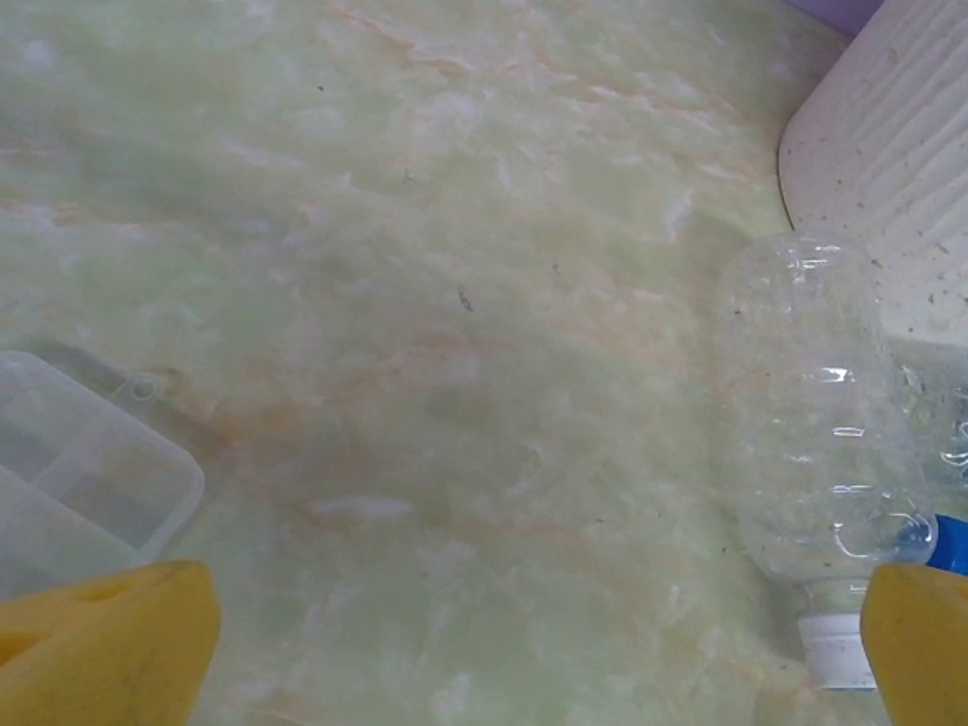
Determine the axial distance between the fingertips and the white cap located at (837, 663). [cm] -> 5.8 centimeters.
For alignment with the white cap located at (837, 663), how much vertical motion in the tool frame does the gripper need in cm? -> 10.6 centimeters down.
Q: lateral offset of the white cap located at (837, 663) from the end effector's fingertips. [cm] -> 9.1 centimeters to the right.
